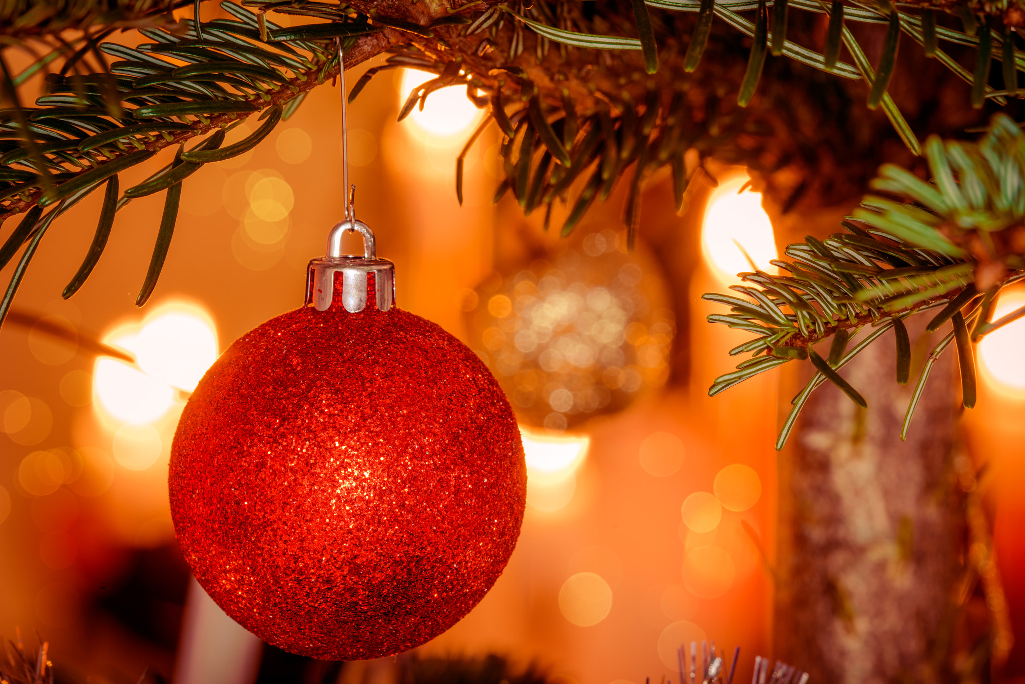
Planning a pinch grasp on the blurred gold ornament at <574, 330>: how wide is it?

2 in.

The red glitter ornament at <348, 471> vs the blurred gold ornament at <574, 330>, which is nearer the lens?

The red glitter ornament.

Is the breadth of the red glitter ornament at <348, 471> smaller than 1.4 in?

No.

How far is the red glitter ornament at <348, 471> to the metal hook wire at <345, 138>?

2 in.

